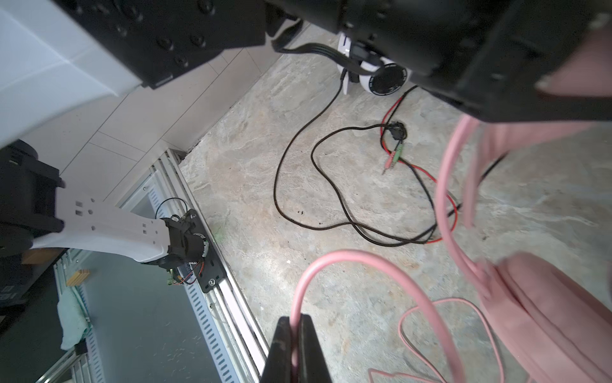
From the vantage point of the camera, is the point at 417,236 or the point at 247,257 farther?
the point at 247,257

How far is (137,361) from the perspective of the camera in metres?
0.55

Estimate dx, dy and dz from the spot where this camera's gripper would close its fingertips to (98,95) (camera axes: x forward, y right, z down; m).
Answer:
(0.010, -0.095, -0.101)

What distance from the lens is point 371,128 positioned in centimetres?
45.3

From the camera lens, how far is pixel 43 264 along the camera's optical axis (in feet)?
2.40

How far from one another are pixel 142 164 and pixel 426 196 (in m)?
0.75

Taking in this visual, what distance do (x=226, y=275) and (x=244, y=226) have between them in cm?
11.4

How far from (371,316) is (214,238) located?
389 millimetres

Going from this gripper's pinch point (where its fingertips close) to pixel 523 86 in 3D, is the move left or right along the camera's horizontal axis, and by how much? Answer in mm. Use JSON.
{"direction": "right", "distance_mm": 99}

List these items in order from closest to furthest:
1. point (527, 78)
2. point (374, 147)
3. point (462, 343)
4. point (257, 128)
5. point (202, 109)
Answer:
point (527, 78) → point (462, 343) → point (374, 147) → point (257, 128) → point (202, 109)

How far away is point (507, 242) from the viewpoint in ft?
1.12

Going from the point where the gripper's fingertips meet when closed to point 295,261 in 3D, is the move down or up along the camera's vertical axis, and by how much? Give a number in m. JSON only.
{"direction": "down", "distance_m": 0.060}

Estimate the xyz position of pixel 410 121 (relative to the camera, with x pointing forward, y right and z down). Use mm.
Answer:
(429, 231, -158)

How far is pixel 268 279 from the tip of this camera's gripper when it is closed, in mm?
394

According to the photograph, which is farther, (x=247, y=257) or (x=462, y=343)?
(x=247, y=257)

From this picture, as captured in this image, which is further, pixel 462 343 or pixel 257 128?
pixel 257 128

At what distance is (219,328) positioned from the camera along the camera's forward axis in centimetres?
48.7

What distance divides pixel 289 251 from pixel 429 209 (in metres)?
0.28

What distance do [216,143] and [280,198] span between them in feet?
0.84

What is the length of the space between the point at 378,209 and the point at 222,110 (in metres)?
0.53

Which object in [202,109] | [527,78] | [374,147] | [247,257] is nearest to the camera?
[527,78]

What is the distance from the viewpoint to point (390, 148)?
431 mm

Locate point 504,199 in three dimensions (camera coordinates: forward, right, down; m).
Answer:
(0.354, 0.346, -0.010)

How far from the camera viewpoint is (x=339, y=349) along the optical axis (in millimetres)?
399

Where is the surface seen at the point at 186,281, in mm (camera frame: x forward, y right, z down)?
(525, -264, 172)

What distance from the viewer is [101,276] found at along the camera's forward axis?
0.65 meters

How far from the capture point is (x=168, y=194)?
61.7 cm
